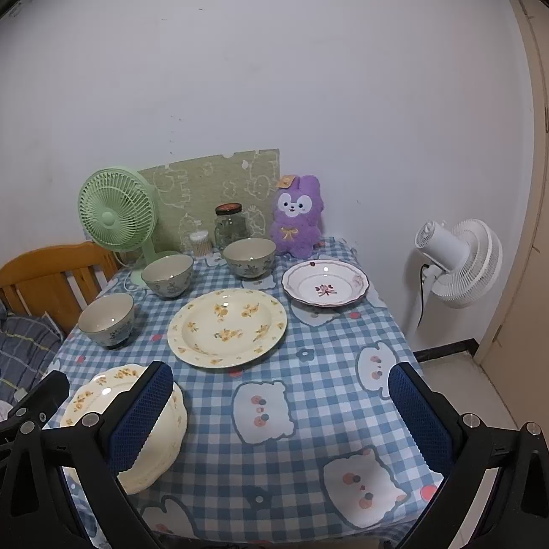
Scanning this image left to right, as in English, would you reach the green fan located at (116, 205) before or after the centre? Before.
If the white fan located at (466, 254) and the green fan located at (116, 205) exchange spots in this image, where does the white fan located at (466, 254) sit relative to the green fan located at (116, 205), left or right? Left.
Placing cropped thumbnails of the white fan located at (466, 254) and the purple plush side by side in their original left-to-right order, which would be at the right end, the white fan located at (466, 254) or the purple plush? The white fan.
